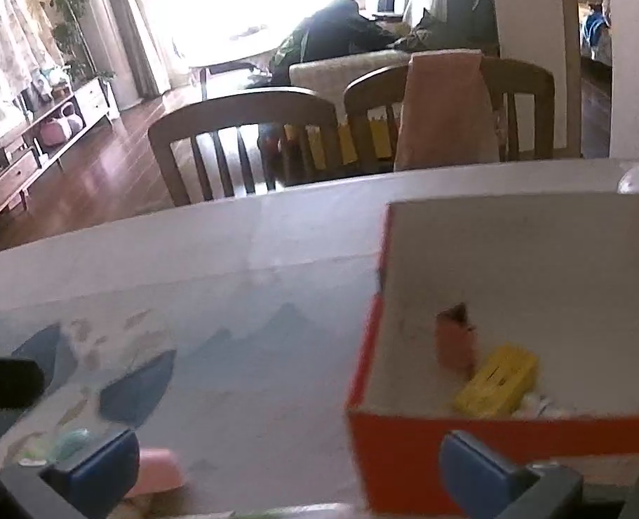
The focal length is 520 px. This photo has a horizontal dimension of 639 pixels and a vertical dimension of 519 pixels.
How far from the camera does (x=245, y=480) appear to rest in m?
0.343

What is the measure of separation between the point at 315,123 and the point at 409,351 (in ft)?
2.344

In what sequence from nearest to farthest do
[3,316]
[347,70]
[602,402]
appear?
[602,402], [3,316], [347,70]

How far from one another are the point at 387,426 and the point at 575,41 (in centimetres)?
215.6

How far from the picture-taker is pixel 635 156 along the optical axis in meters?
0.968

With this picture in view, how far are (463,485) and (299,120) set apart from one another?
100.3cm

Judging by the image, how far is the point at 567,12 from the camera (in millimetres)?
1782

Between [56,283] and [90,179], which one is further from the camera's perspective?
[90,179]

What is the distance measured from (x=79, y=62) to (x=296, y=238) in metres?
4.326

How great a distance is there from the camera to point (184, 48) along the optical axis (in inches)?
177.17

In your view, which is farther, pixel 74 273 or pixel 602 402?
pixel 74 273

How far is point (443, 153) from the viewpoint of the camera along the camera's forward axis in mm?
1077

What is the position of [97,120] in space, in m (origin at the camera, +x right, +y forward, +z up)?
(-1.824, 3.988, 1.191)

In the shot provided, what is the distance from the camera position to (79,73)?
13.144ft

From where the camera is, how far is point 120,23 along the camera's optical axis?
4.223 m

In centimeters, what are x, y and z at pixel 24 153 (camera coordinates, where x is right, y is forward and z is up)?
(-194.3, 304.9, 75.5)

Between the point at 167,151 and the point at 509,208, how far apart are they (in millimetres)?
930

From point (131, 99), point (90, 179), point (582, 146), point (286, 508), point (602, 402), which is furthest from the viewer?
point (131, 99)

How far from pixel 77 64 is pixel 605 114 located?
4.028 meters

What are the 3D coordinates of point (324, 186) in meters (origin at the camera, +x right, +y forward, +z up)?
(0.007, 0.690, 0.096)

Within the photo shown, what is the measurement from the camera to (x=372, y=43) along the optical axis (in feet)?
7.094

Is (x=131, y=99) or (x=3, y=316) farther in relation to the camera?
(x=131, y=99)

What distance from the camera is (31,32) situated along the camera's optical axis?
11.160 feet
